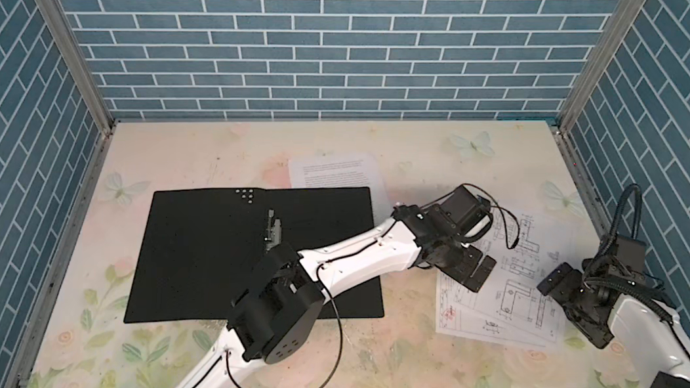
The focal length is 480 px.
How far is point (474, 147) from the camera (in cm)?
119.5
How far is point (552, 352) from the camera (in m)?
0.87
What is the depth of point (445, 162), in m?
1.17
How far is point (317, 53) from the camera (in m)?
1.12
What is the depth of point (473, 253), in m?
0.82
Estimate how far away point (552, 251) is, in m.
1.01
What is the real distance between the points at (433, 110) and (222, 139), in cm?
55.1
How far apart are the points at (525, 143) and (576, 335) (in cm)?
50.2
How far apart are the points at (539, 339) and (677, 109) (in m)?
0.50
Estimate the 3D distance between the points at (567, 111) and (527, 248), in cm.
43.3
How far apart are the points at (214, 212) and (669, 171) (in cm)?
91.0
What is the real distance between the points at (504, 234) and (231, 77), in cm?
72.8
